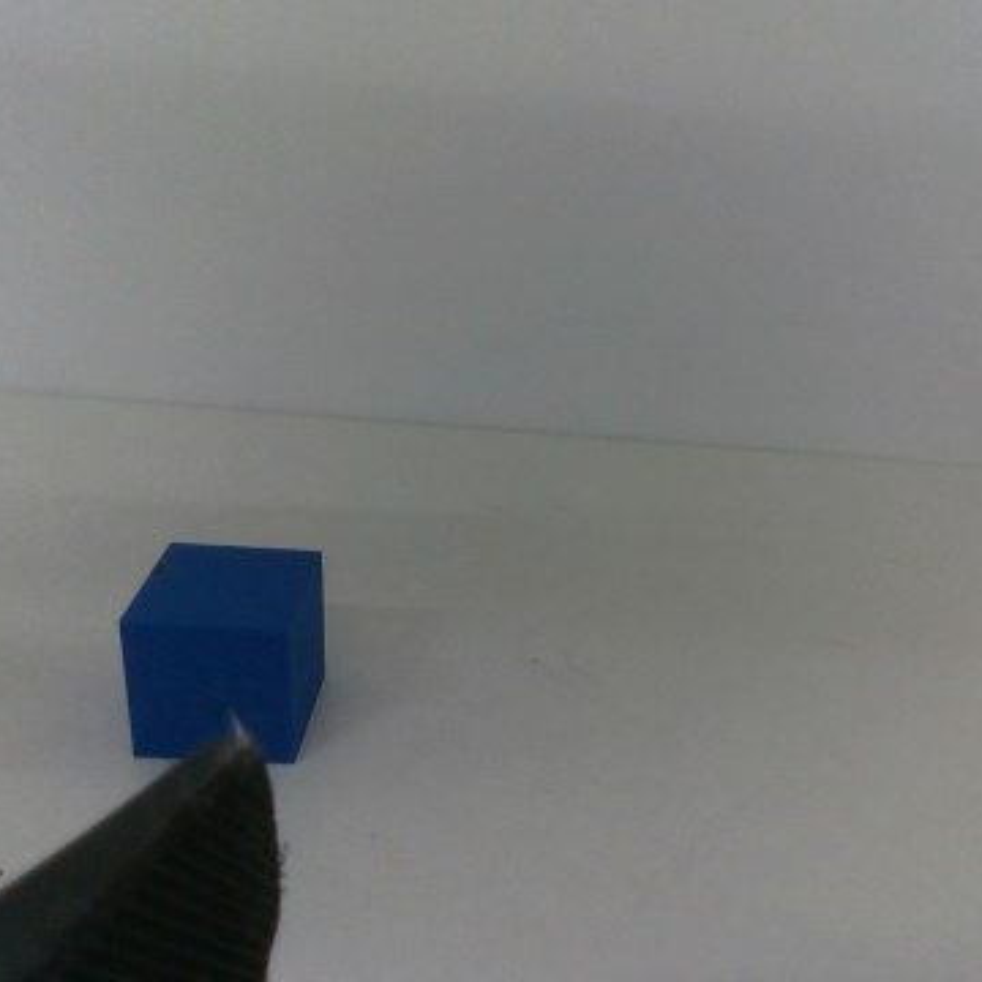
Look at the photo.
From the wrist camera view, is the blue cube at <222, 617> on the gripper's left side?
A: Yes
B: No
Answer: A
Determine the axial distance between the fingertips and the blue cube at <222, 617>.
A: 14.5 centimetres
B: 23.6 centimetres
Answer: B
